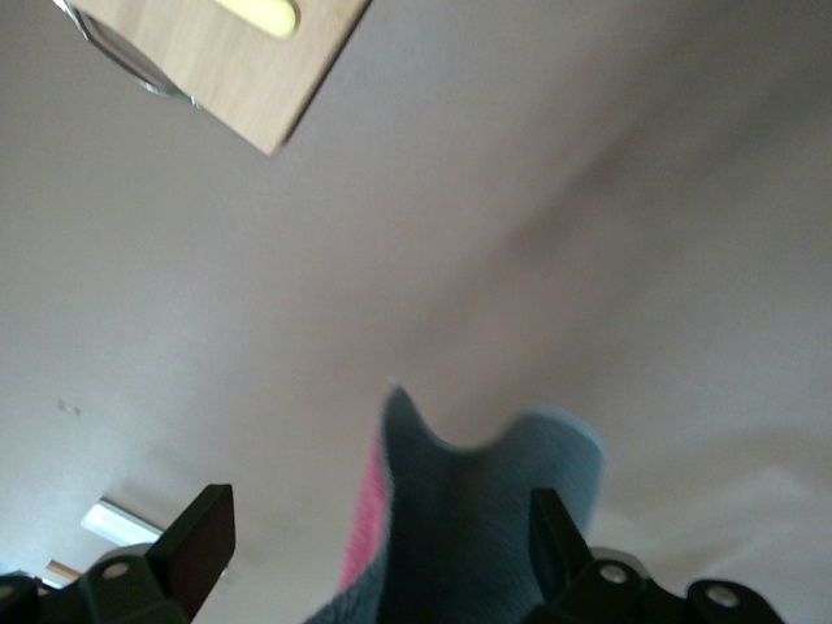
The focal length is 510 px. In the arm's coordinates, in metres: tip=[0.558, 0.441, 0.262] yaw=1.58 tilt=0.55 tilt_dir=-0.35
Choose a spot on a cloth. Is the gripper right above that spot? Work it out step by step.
Cloth: at (437, 549)
Spot straight below the gripper: (386, 497)
Gap right in the picture ≈ 0.018 m
Gap up in the picture ≈ -0.017 m
Picture right, in the arm's axes = (cos(yaw), sin(yaw)) = (cos(1.58), sin(1.58)) = (-0.009, 1.000)
Picture up, in the arm's axes = (-sin(yaw), cos(yaw)) = (-1.000, -0.009)
Move = gap right · picture right + gap up · picture up = 0.018 · (-0.009, 1.000) + (-0.017) · (-1.000, -0.009) = (0.017, 0.018) m
Goal = tip + move = (0.558, 0.441) + (0.017, 0.018) = (0.575, 0.459) m
Distance to move = √(0.017² + 0.018²) = 0.025 m
Lined up (within 0.02 m)? 0.025 ≥ 0.02, so no
